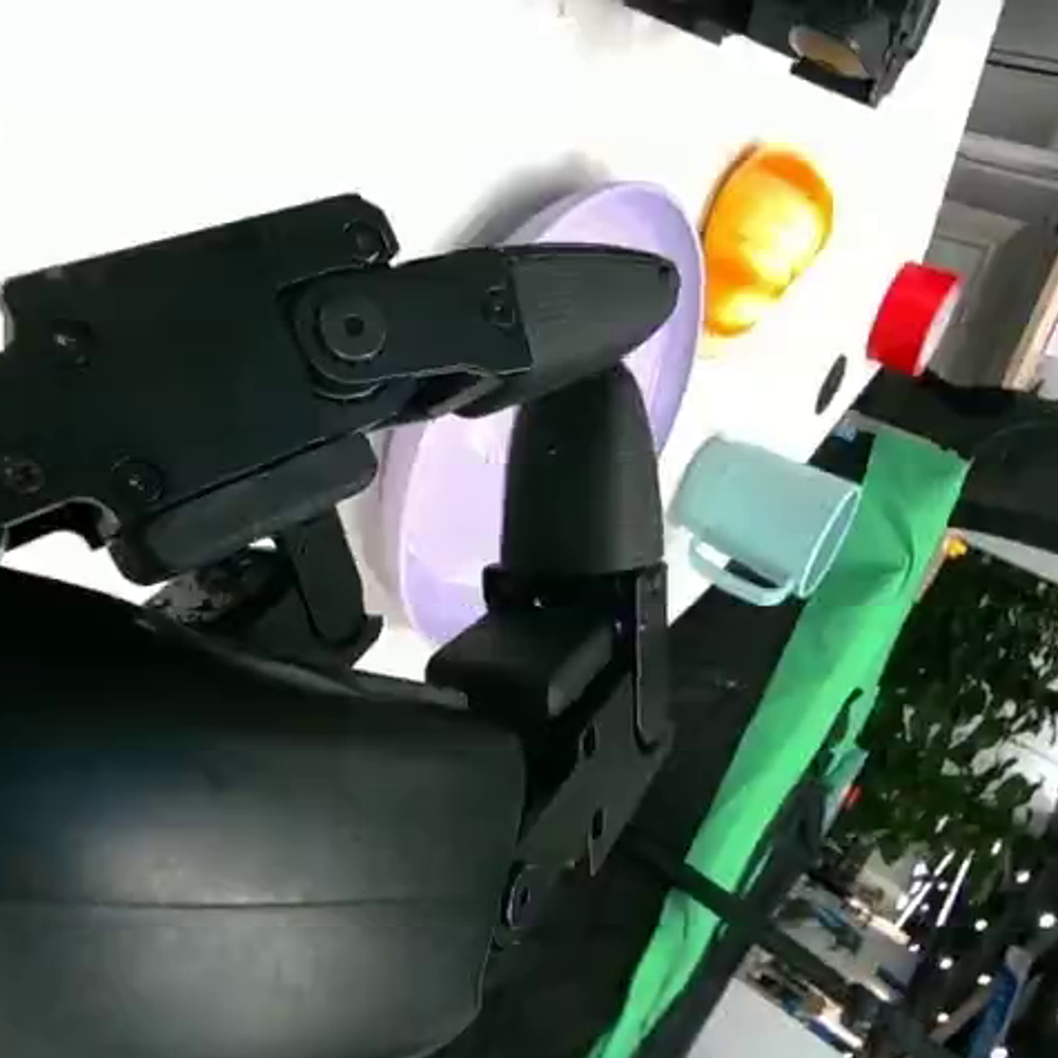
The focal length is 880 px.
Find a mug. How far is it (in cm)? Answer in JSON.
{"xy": [758, 511], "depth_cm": 53.0}
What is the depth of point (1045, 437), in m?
1.353
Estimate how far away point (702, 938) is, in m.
0.898
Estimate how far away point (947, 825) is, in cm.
411.7
